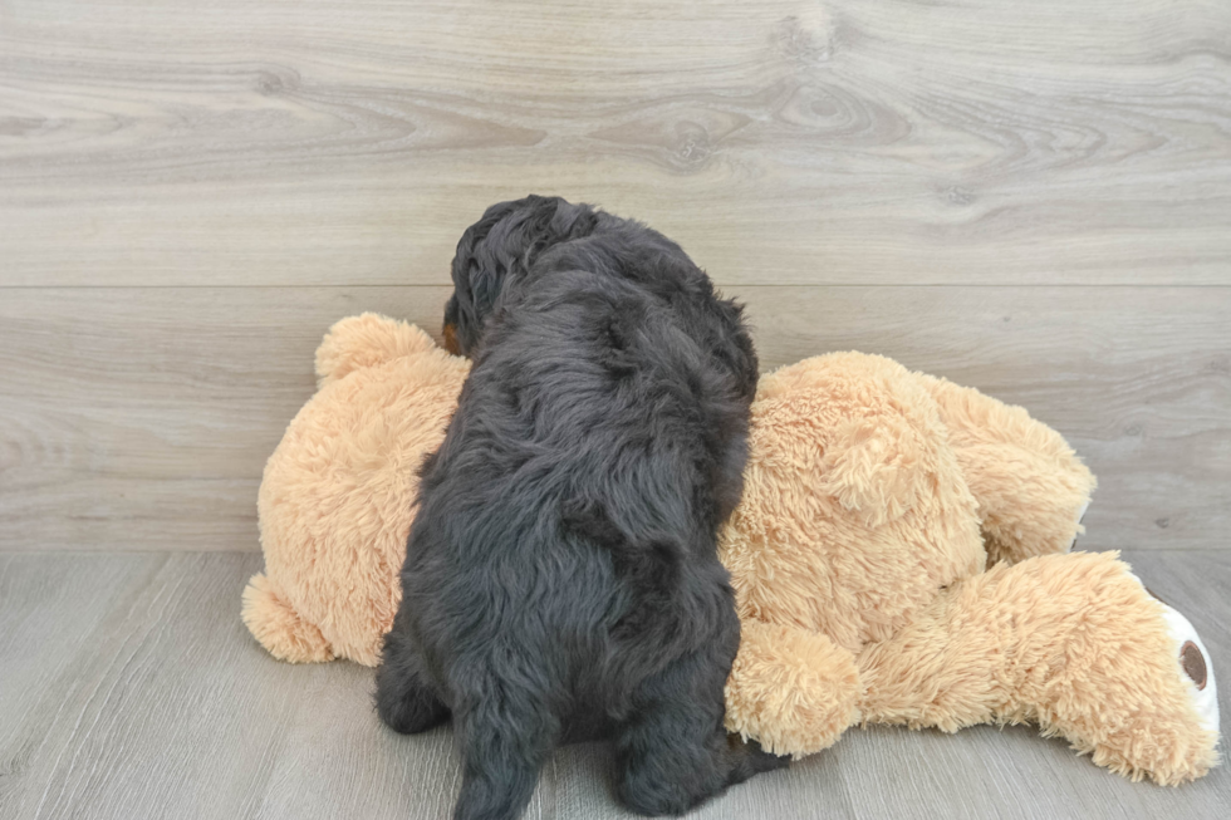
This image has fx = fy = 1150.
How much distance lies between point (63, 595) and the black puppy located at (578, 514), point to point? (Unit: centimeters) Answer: 52.2 cm.
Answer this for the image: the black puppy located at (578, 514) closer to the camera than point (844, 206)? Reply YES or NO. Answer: YES.
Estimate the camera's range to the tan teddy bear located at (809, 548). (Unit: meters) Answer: 0.754 m.
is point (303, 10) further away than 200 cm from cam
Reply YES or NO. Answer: NO.
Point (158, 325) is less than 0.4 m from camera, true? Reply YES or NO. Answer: NO.
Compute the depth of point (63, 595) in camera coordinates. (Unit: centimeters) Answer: 93.9 cm.
